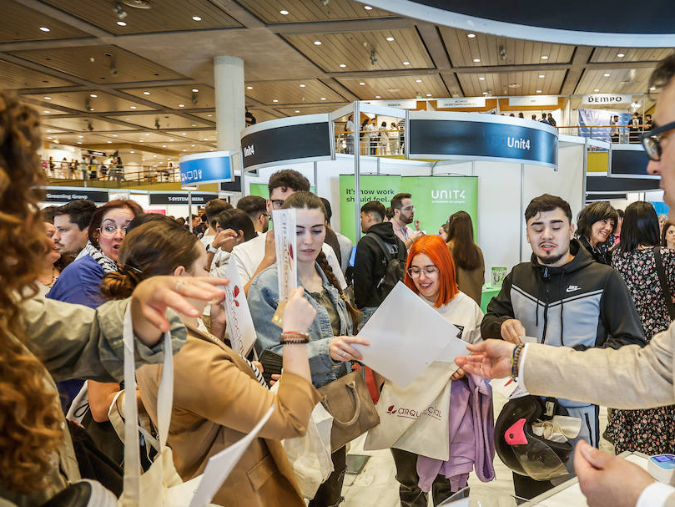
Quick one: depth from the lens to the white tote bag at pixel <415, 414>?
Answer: 2.01 m.
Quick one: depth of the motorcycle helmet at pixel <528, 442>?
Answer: 1.96 m.
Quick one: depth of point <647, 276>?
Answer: 2.87 m.
